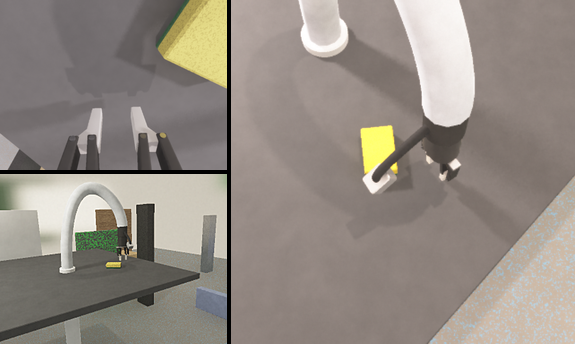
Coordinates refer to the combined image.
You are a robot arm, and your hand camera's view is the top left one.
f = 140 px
Q1. Using depth, how far is the point at <147, 107> from the sponge at <198, 39>? Answer in m. Format: JSON
A1. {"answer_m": 0.098}

Q2. The point at <60, 67> is how far from the camera? Answer in m. Format: JSON
A2. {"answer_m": 0.138}

Q3. Give the depth of the sponge at <198, 39> relative to the camera. Answer in m. Format: JSON
A3. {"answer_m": 0.097}

